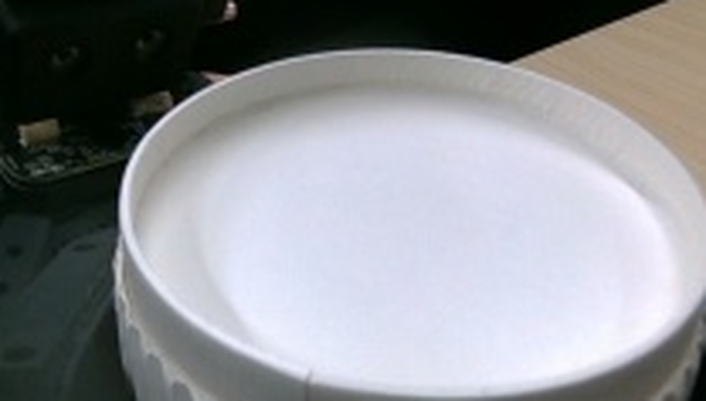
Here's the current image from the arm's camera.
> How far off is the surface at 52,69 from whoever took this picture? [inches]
I'd say 6.0in.
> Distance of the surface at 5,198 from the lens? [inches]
It's roughly 6.0in from the lens.
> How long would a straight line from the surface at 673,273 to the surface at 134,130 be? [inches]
Around 5.0in, point to point.
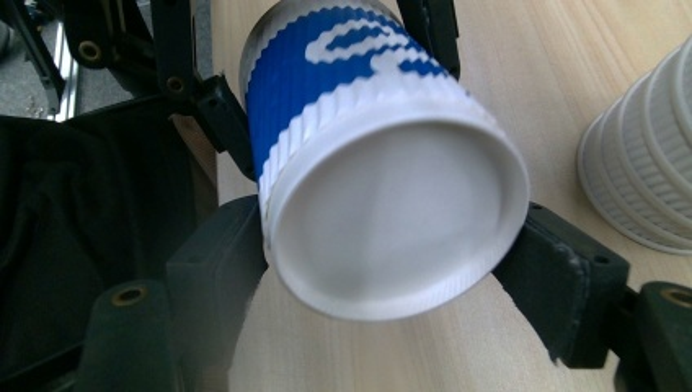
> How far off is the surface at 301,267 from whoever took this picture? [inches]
I'd say 3.2in.
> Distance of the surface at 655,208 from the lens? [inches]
It's roughly 5.3in from the lens.
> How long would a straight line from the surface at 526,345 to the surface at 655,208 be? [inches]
Around 2.9in, point to point.
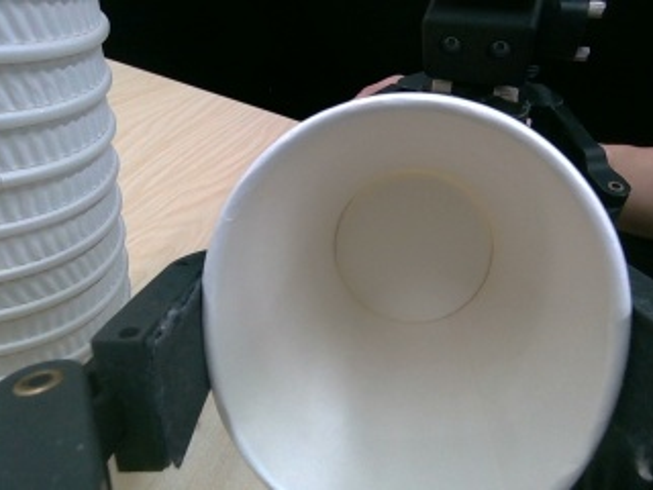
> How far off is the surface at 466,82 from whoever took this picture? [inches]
I'd say 7.3in.
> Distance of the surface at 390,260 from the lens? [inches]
It's roughly 4.9in from the lens.
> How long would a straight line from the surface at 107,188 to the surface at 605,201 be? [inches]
Around 6.6in, point to point.
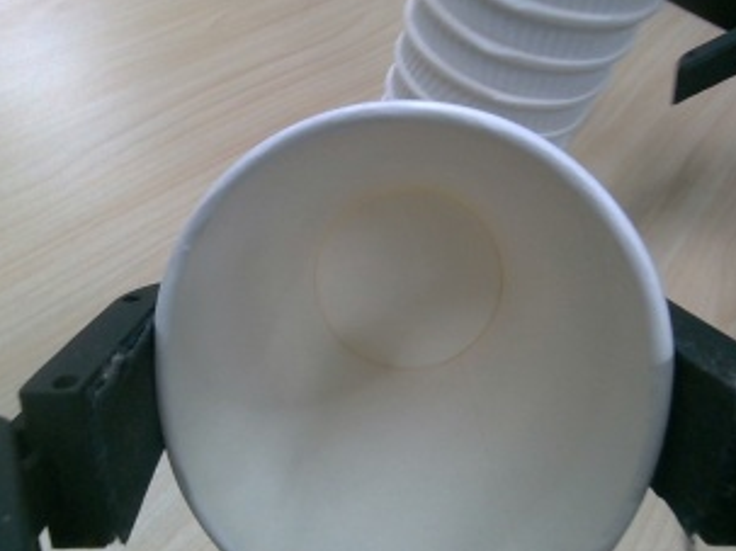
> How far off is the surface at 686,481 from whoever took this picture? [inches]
I'd say 2.9in.
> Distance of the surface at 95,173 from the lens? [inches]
It's roughly 10.1in from the lens.
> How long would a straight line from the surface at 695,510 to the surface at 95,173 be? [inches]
Around 10.6in, point to point.
